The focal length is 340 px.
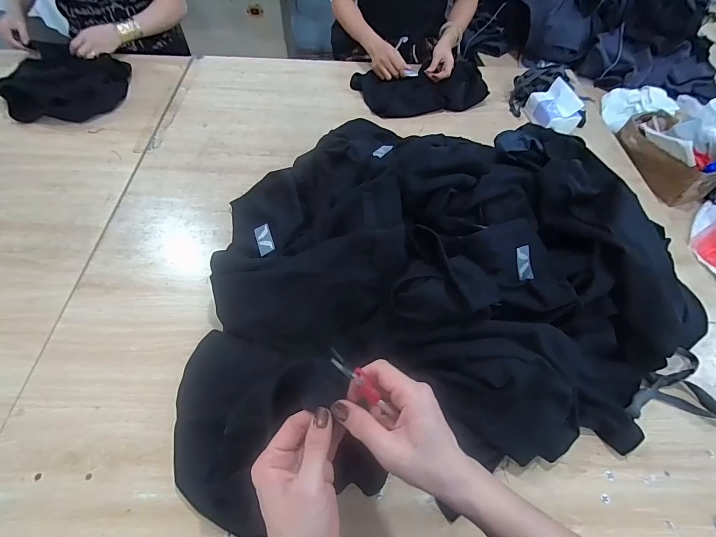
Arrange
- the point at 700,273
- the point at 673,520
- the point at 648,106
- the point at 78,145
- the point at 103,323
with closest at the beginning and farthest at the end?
1. the point at 673,520
2. the point at 103,323
3. the point at 700,273
4. the point at 78,145
5. the point at 648,106

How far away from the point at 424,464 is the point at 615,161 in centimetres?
97.0

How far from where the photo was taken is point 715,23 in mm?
1296

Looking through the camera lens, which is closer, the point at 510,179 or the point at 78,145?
the point at 510,179

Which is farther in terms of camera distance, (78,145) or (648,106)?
(648,106)

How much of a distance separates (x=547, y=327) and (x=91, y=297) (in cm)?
75.2

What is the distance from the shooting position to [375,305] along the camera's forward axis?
19.41 inches

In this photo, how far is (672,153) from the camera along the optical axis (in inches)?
29.88

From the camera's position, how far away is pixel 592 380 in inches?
20.06

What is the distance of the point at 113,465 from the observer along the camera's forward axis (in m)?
0.465

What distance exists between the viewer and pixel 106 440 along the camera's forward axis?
0.482m

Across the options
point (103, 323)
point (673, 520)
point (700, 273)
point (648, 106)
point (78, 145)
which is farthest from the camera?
point (648, 106)

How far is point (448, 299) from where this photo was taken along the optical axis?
46.0 centimetres

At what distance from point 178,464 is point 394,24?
4.431 ft

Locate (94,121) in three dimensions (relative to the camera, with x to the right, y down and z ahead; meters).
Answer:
(-0.660, -0.367, 0.851)

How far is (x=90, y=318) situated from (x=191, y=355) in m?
0.211

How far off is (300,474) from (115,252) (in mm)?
613

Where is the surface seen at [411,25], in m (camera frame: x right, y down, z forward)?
(0.180, -0.820, 1.148)

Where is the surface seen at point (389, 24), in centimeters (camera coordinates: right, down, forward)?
(10.7, -83.4, 116.3)

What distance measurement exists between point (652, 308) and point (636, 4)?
3.443 ft

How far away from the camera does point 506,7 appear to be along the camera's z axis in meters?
1.075

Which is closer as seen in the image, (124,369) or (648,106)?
(124,369)

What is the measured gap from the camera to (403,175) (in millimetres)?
528
